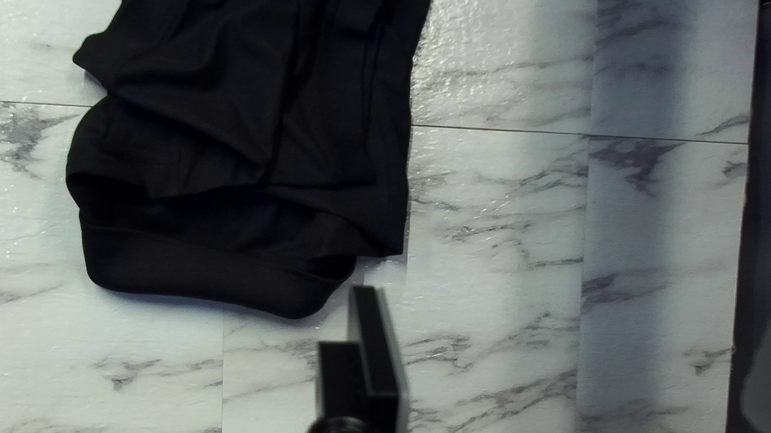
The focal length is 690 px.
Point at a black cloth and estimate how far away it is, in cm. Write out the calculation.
Position in the image: (240, 154)
Opposite edges: (105, 97), (408, 137)
Span in pixels = sqrt((408 - 105)^2 + (137 - 97)^2) = 306 px
Physical span ≈ 22.9 cm
Distance = focal length * physical span / span in pixels = 690 * 22.9 / 306 = 51.6 cm
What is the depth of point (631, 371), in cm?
61.1
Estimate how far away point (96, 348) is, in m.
0.517
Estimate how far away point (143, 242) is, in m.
0.496
